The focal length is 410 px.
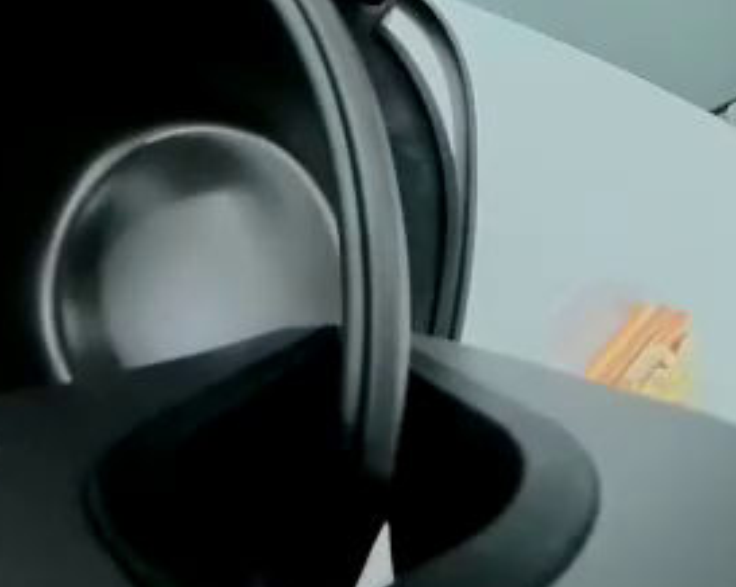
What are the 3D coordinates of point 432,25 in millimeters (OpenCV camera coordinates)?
(30, -114, 149)

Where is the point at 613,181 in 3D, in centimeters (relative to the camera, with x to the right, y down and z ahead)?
(22.0, -8.5, 32.2)

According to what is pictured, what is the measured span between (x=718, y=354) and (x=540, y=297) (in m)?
0.202

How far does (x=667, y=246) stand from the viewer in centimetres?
32.8

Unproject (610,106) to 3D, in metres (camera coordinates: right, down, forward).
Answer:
(0.234, -0.160, 0.321)

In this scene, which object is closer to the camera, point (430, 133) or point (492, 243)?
point (430, 133)

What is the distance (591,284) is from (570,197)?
0.074 meters

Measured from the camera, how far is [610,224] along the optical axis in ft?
1.061

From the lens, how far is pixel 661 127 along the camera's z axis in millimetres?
326

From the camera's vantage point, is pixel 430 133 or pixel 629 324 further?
pixel 629 324

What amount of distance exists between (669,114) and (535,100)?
15.8 cm

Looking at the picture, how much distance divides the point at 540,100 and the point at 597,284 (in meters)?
0.167

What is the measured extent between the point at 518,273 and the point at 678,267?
0.162 meters

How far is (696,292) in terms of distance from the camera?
1.089 feet

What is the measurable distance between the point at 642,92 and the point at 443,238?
1.131 feet

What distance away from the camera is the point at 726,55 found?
1.168 metres

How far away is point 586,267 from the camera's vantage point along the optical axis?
32.3 cm

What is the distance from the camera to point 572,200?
320 mm

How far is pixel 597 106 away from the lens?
12.56 inches

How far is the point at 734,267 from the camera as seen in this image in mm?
336
